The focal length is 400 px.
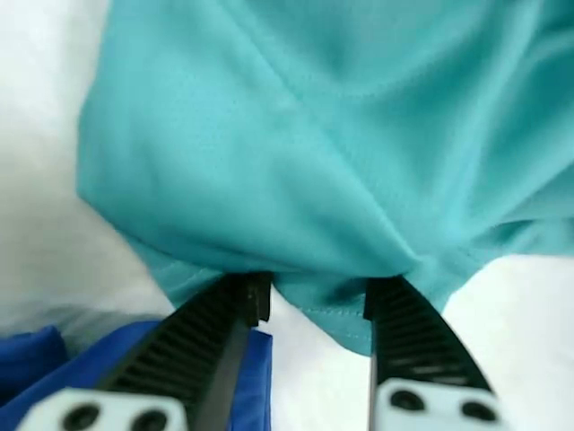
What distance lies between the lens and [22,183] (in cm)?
8.7

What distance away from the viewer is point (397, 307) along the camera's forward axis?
4.13 inches

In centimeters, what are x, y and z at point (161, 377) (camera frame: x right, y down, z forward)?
(-2.6, 3.3, 8.4)

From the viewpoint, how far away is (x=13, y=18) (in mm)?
73

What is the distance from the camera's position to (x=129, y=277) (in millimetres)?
107

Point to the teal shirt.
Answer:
(314,135)

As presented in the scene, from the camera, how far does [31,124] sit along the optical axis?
0.271 feet

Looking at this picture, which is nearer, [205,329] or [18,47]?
[18,47]

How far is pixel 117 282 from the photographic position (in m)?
0.11

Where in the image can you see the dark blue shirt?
(36, 360)

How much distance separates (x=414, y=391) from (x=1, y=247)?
9.5 cm

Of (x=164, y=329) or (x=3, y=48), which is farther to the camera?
(x=164, y=329)

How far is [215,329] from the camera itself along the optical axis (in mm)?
99

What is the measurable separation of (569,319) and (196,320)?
12.0 centimetres

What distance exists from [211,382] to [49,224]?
0.169 feet

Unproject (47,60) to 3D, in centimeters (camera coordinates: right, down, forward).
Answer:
(-4.7, -3.0, 7.9)

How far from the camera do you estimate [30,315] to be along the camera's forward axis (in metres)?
0.11

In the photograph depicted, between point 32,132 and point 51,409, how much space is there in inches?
2.11
